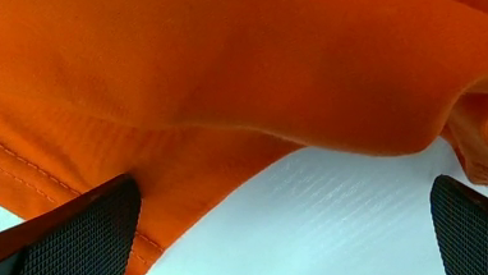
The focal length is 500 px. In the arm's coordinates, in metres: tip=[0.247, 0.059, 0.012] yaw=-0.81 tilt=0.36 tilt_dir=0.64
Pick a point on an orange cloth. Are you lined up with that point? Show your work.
Orange cloth: pixel (176, 3)
Spot straight below the gripper: (280, 176)
Gap right in the picture ~ -0.023 m
Gap up in the picture ~ 0.059 m
Picture right, in the arm's axes = (cos(yaw), sin(yaw)) = (cos(-0.81), sin(-0.81)) = (0.689, -0.724)
Picture up, in the arm's axes = (-sin(yaw), cos(yaw)) = (0.724, 0.689)
Move = gap right * picture right + gap up * picture up = -0.023 * (0.689, -0.724) + 0.059 * (0.724, 0.689) = (0.027, 0.057) m
Target = tip + move = (0.247, 0.059) + (0.027, 0.057) = (0.274, 0.116) m
Length of the move = sqrt(0.027**2 + 0.057**2) = 0.063 m
Lined up (within 0.02 m)? 0.063 >= 0.02, so no
